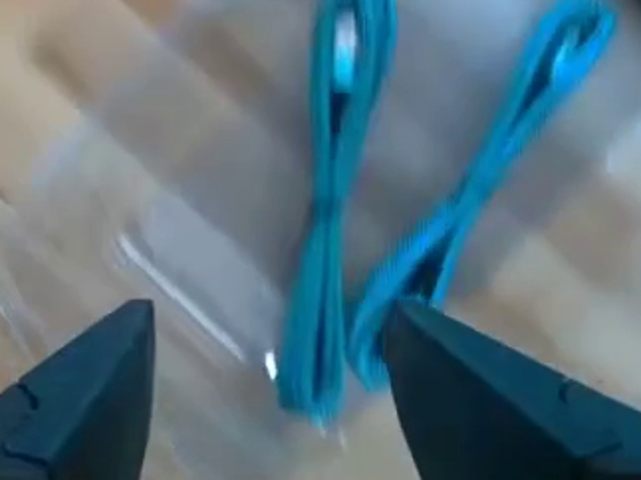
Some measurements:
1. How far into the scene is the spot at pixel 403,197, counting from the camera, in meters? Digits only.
0.263
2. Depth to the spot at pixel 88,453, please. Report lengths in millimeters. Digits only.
66
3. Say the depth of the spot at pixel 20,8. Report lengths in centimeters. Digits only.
23.5
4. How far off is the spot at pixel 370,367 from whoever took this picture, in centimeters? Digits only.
26.0
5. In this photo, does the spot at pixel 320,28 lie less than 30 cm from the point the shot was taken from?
yes
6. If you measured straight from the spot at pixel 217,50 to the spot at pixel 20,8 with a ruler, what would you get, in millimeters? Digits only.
80
